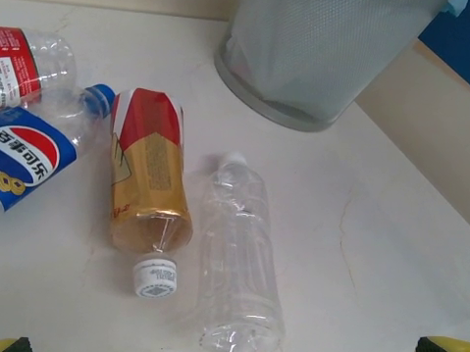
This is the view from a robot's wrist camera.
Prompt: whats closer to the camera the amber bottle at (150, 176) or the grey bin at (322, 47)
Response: The amber bottle.

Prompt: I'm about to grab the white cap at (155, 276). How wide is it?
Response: About 2.9 cm.

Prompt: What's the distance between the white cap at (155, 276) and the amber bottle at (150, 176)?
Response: About 7.6 cm.

